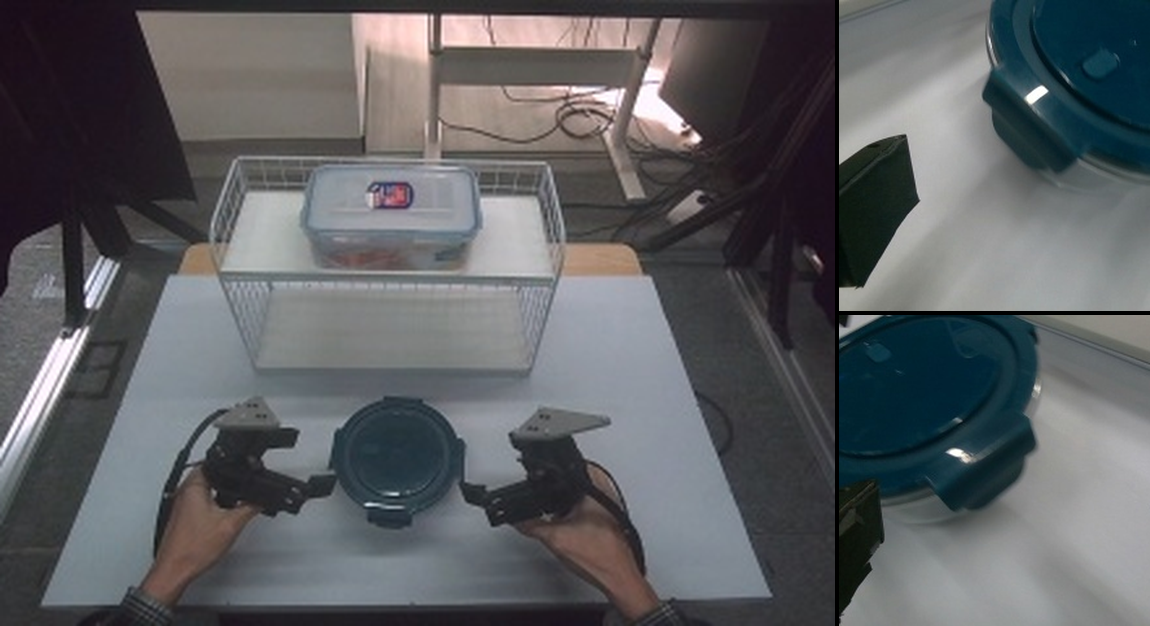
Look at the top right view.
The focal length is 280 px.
### Depth of the blue lid seen at (1135, 83) from the viewer (centimeters)? Just the number.
13.0

### quick q: pixel (896, 296) under 8 cm from the cam?
no

### Give me the range from the camera to pixel (1124, 219). (in centimeters) Just the number.
16.9

### So how far away from us is pixel (1115, 104) in this picture (centimeters)? Just the number.
12.0

### Estimate the distance that separates pixel (1124, 219) and the blue lid seen at (1135, 83). (in centimeters) Just the number.
8.6

### Along the viewing direction, how far away is pixel (917, 75) (centimeters)? Just the number.
19.1

### How far away from the viewer does pixel (1021, 246) sit (centimeters)? Just the number.
14.9

### What's the straight distance from pixel (917, 75) over to pixel (1019, 27) (centimeters)? Just the number.
8.6

